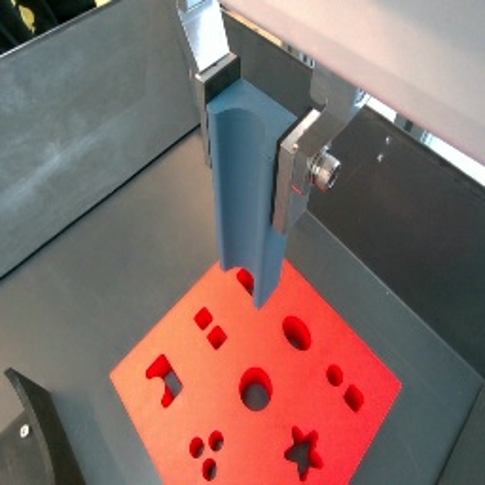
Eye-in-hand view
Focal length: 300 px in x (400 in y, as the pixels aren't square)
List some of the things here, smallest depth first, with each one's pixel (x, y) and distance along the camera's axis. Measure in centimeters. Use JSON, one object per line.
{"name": "red board with holes", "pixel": [226, 391], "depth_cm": 32.0}
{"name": "black plastic bracket", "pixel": [35, 448], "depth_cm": 34.1}

